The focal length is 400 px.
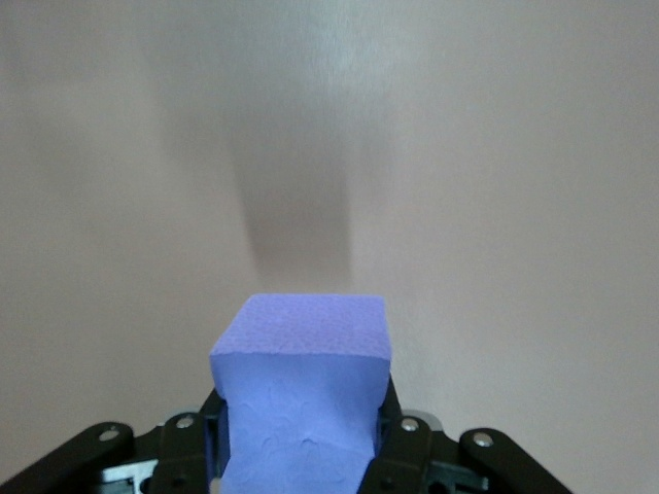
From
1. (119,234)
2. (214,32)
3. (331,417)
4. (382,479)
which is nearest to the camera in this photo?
(382,479)

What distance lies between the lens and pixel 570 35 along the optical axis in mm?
246

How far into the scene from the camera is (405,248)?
0.885 feet

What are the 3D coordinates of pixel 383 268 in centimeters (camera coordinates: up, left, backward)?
(-1.1, -3.5, -27.2)

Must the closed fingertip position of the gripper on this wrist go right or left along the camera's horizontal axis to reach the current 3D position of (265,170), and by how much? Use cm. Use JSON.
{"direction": "left", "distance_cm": 3.4}

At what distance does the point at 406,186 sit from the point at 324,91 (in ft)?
0.265

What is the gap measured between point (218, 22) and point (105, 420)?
0.959 feet

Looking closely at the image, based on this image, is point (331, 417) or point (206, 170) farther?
point (206, 170)

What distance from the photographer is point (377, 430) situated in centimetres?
12.7

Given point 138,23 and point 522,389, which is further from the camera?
point 522,389

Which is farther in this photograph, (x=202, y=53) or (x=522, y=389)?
(x=522, y=389)

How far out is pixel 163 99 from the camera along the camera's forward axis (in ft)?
0.846

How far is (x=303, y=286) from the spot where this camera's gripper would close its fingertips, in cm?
11.8

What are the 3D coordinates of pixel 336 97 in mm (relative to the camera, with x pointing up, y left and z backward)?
(99, -2, -255)

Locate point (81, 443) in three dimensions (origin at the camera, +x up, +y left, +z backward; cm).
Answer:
(-5.0, 6.6, -10.4)

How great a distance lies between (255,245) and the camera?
27.2cm

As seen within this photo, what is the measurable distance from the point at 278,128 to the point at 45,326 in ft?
0.719

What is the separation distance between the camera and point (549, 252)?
26.8cm

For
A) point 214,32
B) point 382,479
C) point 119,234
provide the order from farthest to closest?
point 119,234 → point 214,32 → point 382,479

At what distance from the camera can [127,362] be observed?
11.31 inches

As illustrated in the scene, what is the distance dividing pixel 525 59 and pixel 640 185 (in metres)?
0.113

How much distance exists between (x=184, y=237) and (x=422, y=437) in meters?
0.214

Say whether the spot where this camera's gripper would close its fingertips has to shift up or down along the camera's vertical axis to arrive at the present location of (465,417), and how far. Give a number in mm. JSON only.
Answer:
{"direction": "down", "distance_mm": 58}

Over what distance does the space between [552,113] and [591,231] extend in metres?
0.082

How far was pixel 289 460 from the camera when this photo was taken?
13.0cm

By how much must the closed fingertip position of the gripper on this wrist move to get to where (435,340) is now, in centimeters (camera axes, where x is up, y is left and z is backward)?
(0.0, -8.2, -11.5)

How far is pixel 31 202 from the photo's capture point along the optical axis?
0.887 ft
